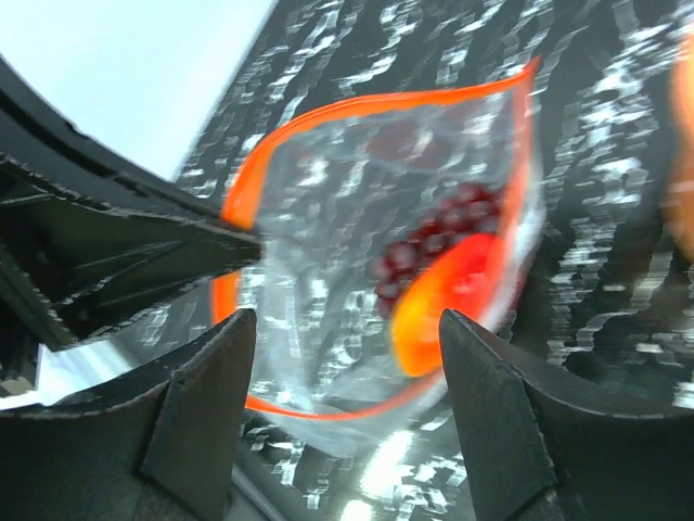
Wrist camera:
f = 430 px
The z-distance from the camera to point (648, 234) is 32cm.
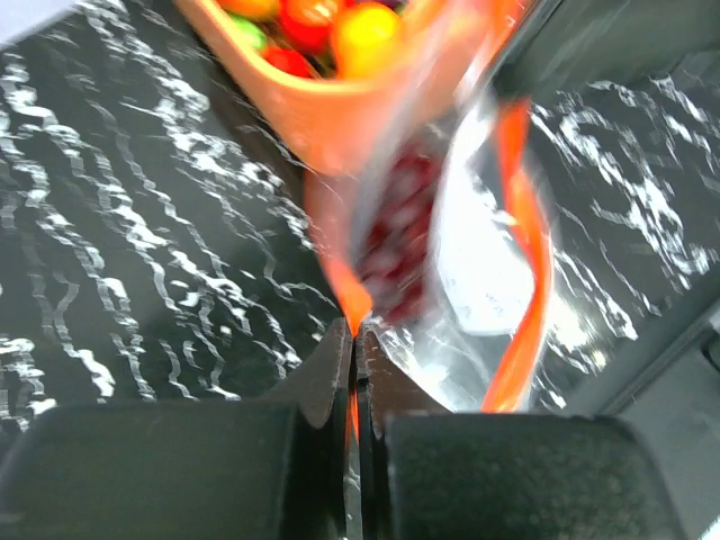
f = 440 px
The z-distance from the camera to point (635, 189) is 48cm.
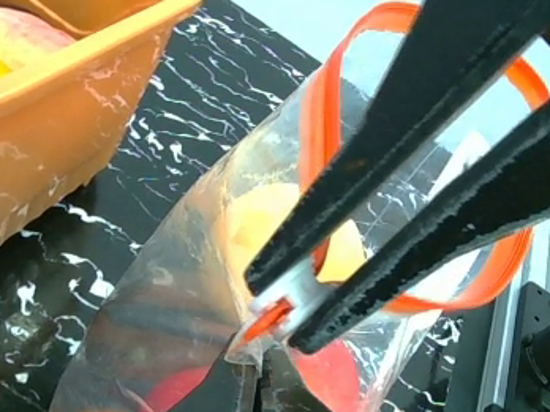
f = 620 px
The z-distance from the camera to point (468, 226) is 9cm.
